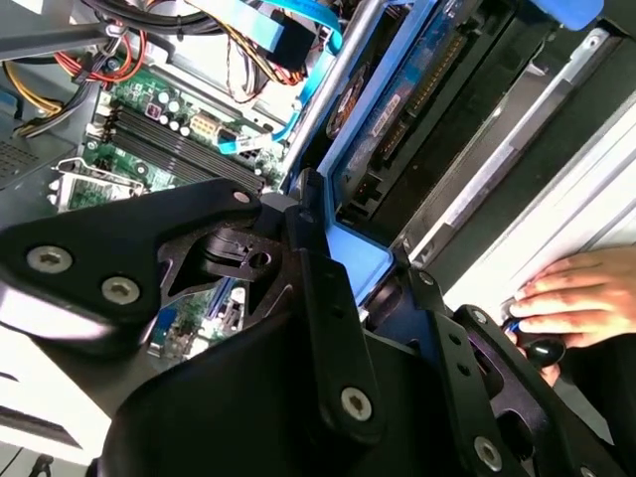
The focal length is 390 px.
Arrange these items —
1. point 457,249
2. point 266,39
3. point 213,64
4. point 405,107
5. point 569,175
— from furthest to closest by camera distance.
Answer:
point 569,175 > point 213,64 > point 457,249 > point 405,107 > point 266,39

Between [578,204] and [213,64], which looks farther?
[578,204]

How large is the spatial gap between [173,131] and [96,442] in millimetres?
296

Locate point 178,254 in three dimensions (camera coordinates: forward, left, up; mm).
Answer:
(91, 32, -4)

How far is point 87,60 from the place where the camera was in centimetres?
26.6

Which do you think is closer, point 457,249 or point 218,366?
point 218,366

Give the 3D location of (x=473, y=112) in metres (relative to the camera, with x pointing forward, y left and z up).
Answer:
(0.135, -0.054, 0.043)

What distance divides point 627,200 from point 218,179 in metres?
0.408

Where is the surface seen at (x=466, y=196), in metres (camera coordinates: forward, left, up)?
(0.185, -0.071, 0.019)

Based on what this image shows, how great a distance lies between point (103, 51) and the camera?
280 millimetres

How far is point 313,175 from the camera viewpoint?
0.504 feet

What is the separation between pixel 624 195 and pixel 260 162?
33.6 centimetres

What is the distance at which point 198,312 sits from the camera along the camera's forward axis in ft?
1.408

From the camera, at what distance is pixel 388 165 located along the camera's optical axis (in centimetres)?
14.4

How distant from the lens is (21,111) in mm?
330

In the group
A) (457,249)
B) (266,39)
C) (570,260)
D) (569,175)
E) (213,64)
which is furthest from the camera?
(570,260)

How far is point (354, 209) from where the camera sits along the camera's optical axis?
149mm

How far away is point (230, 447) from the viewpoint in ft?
0.185

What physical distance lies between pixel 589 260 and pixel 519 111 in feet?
0.935

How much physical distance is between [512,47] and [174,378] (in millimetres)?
136

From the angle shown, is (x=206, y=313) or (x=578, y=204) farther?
(x=206, y=313)

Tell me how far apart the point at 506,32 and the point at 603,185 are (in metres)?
0.310

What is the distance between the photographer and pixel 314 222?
0.387 feet
